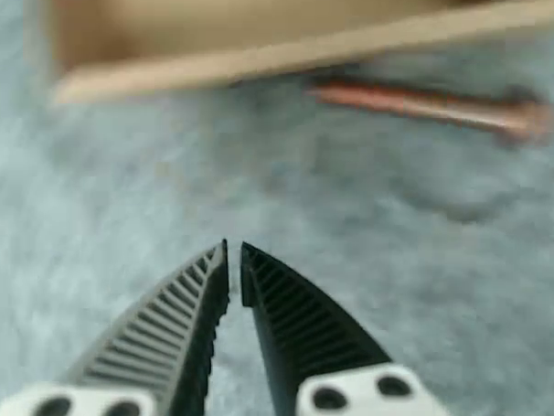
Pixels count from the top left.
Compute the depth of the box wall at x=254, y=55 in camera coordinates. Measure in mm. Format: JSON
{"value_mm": 106}

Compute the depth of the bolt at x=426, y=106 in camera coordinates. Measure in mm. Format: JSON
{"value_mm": 140}

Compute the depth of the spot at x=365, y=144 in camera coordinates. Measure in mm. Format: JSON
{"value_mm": 148}

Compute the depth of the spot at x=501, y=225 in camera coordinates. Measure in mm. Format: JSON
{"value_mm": 149}

